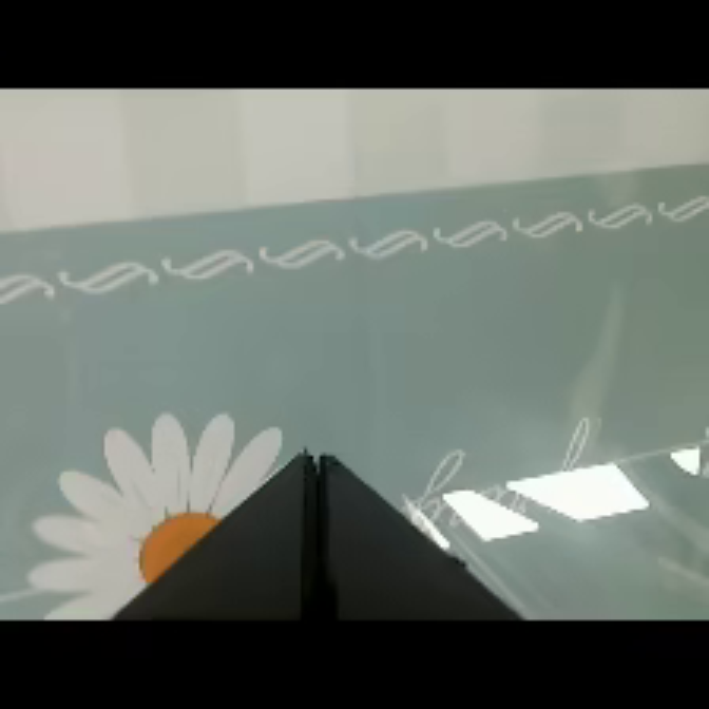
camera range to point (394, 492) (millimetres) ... 327
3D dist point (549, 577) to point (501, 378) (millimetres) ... 111
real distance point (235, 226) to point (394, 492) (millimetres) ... 133
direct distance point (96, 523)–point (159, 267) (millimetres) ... 101
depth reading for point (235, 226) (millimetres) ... 272
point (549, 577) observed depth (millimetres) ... 369
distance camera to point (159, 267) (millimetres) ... 268
